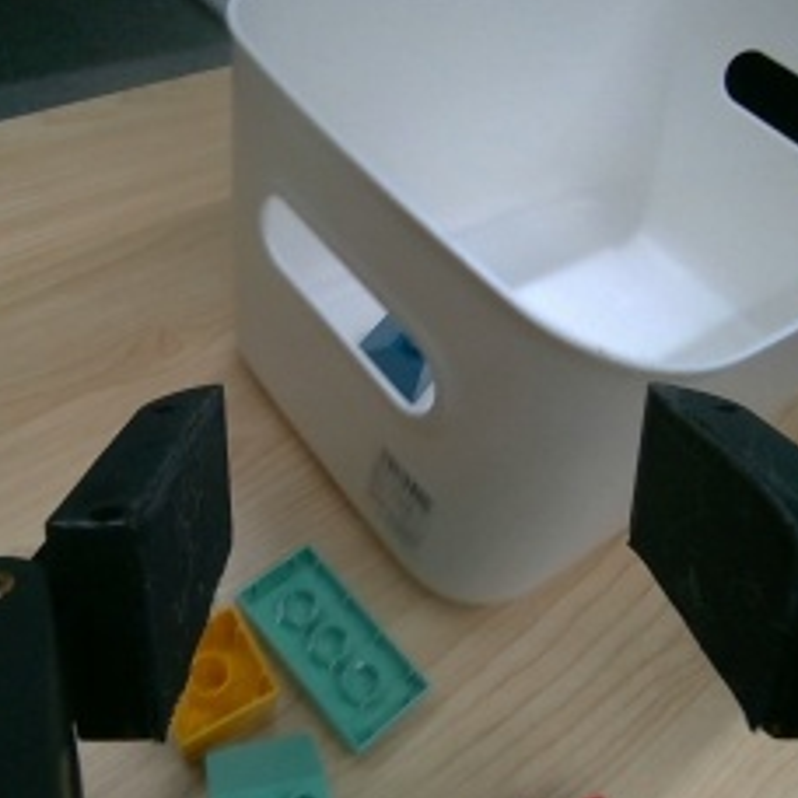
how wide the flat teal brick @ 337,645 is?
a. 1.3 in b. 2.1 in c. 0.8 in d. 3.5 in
a

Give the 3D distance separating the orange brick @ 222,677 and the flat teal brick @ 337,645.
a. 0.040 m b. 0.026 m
a

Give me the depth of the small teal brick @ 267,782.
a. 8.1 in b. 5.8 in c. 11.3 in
a

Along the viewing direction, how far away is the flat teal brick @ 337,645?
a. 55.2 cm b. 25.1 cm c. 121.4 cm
b

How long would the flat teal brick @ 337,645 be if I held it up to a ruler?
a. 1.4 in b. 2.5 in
b

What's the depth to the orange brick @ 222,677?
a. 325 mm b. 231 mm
b

